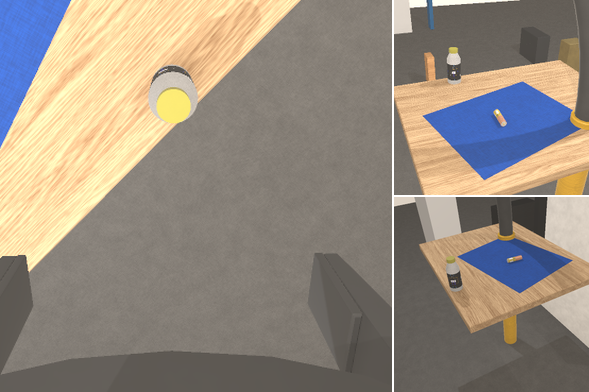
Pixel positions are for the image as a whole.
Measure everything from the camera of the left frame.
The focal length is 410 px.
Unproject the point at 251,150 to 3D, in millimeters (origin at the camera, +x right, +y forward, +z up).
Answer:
(177, 1334, 148)

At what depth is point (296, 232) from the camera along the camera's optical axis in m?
1.466

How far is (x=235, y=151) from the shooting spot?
133.2cm

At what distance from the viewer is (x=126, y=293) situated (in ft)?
4.988

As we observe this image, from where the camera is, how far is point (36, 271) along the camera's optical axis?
1459 mm

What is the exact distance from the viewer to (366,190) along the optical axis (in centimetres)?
141.9

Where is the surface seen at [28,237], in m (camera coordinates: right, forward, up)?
(-0.220, 0.533, -0.054)

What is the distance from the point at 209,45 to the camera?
0.454 m

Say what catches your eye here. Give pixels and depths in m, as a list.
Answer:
- bottle [172, 95]: 0.349 m

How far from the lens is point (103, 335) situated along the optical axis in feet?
5.209

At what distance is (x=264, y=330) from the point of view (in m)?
1.627

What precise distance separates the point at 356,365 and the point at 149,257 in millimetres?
1404
